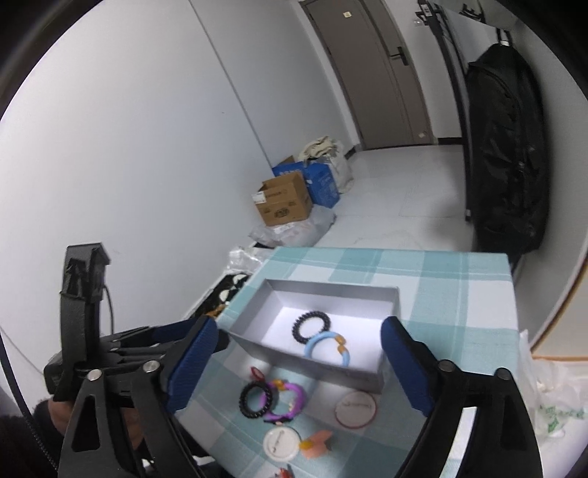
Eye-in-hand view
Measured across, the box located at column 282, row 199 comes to 28.3cm.
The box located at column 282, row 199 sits 114.3cm from the camera.
